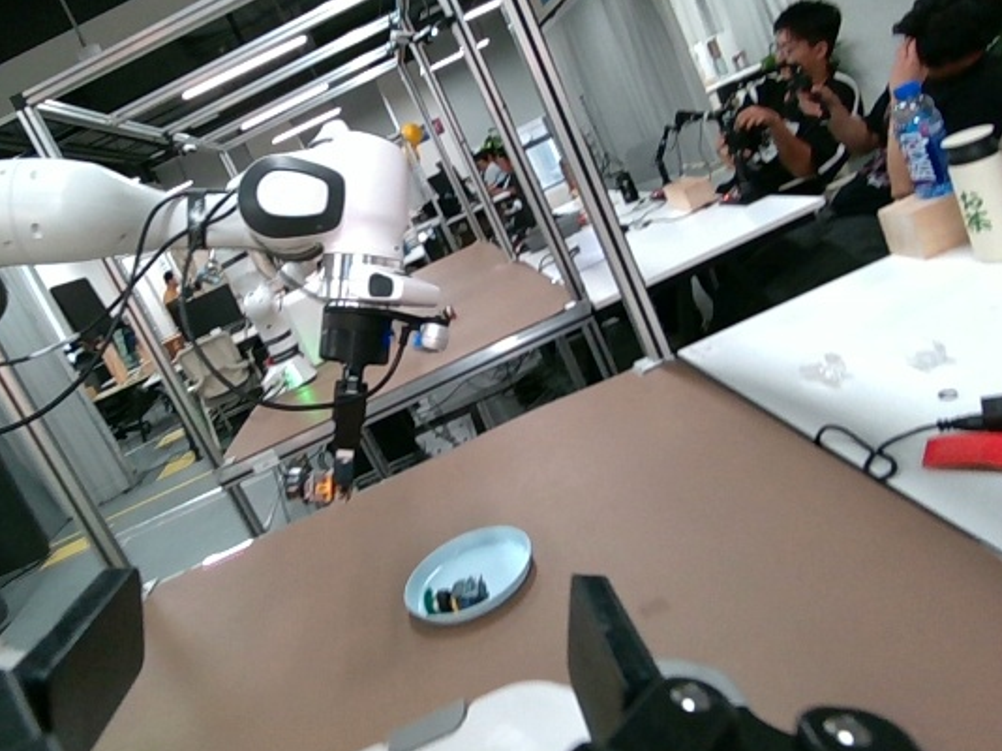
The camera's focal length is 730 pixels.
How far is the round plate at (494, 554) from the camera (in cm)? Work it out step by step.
True size ≈ 18.3 cm
Edge pixels: (406, 608), (530, 545)
Size in the image = √((530 − 406)² + (608 − 545)²) = 139 px
Depth = focal length × true size / size in the image = 730 × 18.3 / 139 = 96.1 cm
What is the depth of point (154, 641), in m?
1.22
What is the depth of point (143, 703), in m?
1.05
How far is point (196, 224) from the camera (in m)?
0.74
